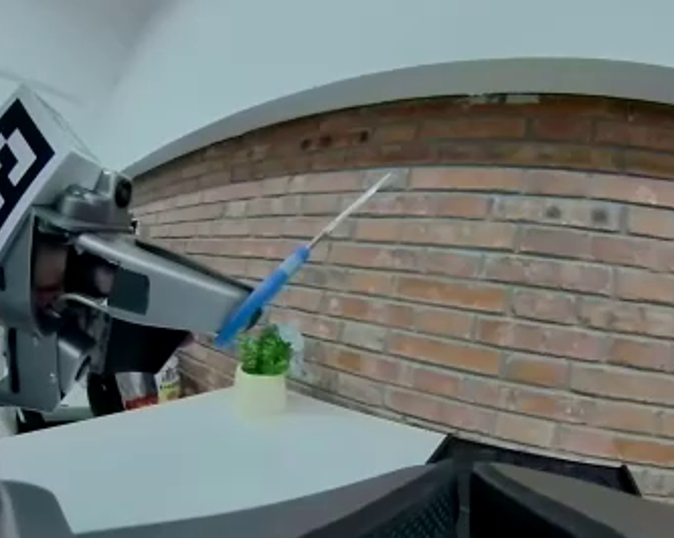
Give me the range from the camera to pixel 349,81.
63.5 centimetres or so.
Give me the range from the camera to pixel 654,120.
34.4 centimetres or so.
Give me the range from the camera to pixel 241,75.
86.7 centimetres or so.
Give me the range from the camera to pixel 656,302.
31.7 centimetres or so.
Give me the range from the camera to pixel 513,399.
45.6 centimetres or so.
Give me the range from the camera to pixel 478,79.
50.1 centimetres or so.
